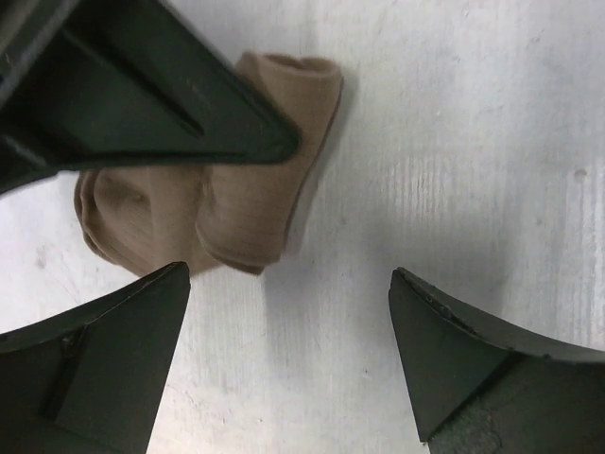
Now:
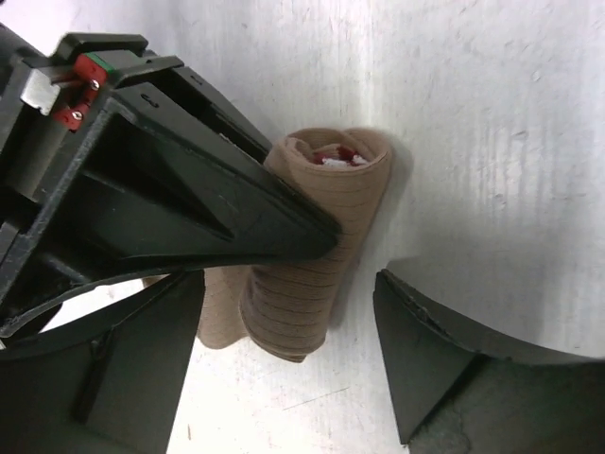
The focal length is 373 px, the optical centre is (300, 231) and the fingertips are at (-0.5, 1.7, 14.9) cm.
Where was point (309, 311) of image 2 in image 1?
[269, 219]
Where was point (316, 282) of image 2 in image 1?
[276, 189]
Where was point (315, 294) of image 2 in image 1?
[275, 202]
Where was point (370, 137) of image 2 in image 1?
[324, 63]
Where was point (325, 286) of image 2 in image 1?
[285, 194]
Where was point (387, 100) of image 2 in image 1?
[342, 37]
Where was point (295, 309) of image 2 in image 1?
[256, 216]
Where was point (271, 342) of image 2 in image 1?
[231, 250]
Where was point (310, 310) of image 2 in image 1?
[270, 218]
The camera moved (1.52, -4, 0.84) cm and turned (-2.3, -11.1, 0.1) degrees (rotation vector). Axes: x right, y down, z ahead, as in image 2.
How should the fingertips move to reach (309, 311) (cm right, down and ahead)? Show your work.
In image 1: (269, 219)
Lens distortion: small
Without the rotation = (269, 219) rotated by (2.3, 11.1, -0.1) degrees = (341, 204)
Shift in y = 204 − 311 = -107 px
Pixels from centre = 204 − 231 = -27 px
Depth = (focal length × move down − pixels from centre × move ahead) / shift = (373 × (-4) − (-27) × 0.84) / (-107) = (-1492 − (-22.68)) / (-107) = -1469.32 / (-107) = 13.7 cm
Right of the camera = (x − centre x) × depth / focal length = (309 − 300) × 13.7 / 373 = 0.3 cm
Down from the camera = (y − centre y) × depth / focal length = (311 − 231) × 13.7 / 373 = 2.9 cm
From the fingertips = (right, down, depth) − fingertips = (0.3, 2.9, 13.7) − (-0.5, 1.7, 14.9) = (0.8, 1.2, -1.2) cm
Would closing now pinch that exact spot? yes
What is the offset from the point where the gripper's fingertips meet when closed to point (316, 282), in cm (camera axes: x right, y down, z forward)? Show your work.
In image 1: (276, 189)
Lens distortion: small
Without the rotation = (276, 189) rotated by (2.3, 11.1, -0.1) degrees = (349, 173)
Shift in y = 173 − 282 = -109 px
Pixels from centre = 173 − 231 = -58 px
Depth = (focal length × move down − pixels from centre × move ahead) / shift = (373 × (-4) − (-58) × 0.84) / (-109) = (-1492 − (-48.72)) / (-109) = -1443.28 / (-109) = 13.2 cm
Right of the camera = (x − centre x) × depth / focal length = (316 − 300) × 13.2 / 373 = 0.6 cm
Down from the camera = (y − centre y) × depth / focal length = (282 − 231) × 13.2 / 373 = 1.8 cm
From the fingertips = (right, down, depth) − fingertips = (0.6, 1.8, 13.2) − (-0.5, 1.7, 14.9) = (1.1, 0.1, -1.7) cm
Would closing now pinch that exact spot? maybe
